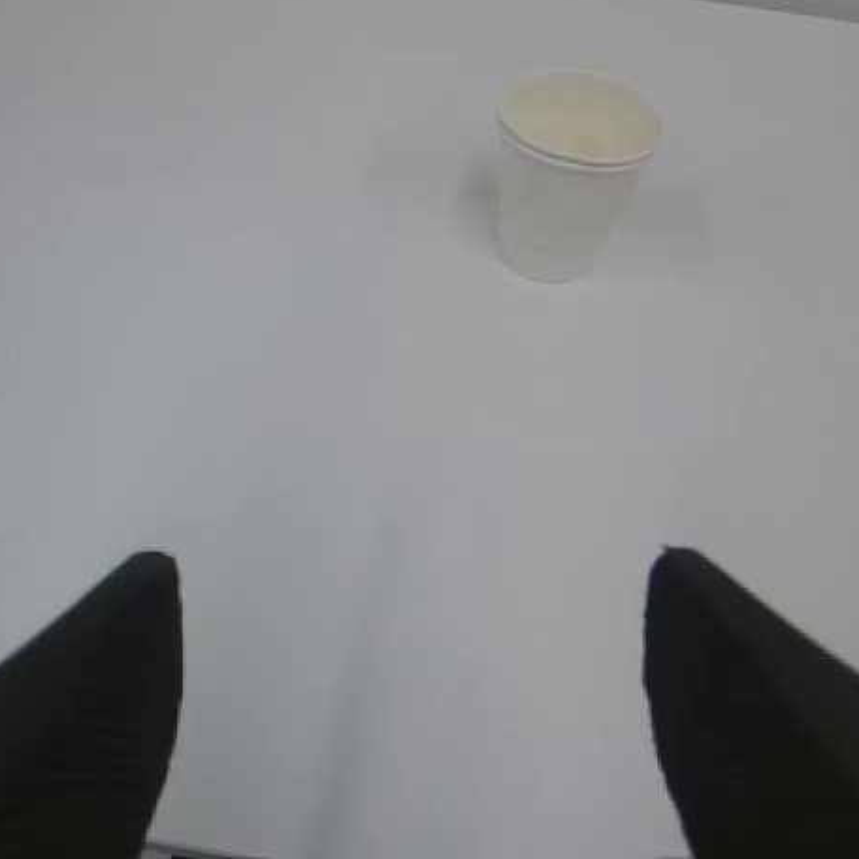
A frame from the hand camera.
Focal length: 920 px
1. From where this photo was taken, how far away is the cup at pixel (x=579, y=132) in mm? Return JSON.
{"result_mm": 472}
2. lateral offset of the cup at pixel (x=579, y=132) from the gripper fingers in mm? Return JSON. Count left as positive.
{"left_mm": -87}
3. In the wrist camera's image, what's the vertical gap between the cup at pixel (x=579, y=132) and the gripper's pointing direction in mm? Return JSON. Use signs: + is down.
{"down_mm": -19}
